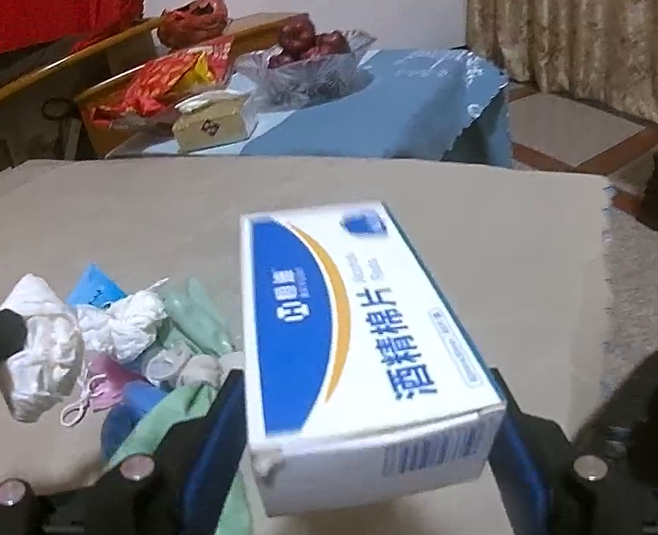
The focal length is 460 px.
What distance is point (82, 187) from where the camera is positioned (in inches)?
27.54

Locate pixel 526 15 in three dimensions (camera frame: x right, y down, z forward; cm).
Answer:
(96.7, -127.2, 188.6)

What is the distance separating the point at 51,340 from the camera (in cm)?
17.1

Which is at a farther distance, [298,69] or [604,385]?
[298,69]

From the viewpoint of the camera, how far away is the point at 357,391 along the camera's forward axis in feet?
0.315

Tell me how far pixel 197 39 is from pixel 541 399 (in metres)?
1.482

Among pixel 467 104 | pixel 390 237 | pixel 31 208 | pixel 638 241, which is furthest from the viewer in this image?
pixel 638 241

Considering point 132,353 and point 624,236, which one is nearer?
point 132,353

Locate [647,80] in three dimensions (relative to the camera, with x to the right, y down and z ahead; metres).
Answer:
(1.372, -0.830, 1.522)

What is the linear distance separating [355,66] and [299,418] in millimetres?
761

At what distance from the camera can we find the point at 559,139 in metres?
1.560

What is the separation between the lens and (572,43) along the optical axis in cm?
175.0

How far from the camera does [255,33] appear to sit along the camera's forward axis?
1354 mm

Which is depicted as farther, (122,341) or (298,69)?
(298,69)

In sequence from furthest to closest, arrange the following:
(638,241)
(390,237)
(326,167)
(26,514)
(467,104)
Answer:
(638,241), (467,104), (326,167), (390,237), (26,514)

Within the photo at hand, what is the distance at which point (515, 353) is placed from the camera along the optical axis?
0.287 metres

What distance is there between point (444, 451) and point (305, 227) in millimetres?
88

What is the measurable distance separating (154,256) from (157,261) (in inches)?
0.54

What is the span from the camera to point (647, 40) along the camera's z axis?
1420mm

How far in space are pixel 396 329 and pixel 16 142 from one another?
1854 mm

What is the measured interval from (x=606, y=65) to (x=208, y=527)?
2.257m

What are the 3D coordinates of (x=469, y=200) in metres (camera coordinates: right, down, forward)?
(0.139, -0.067, 0.437)

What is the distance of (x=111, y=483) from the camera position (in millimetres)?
68
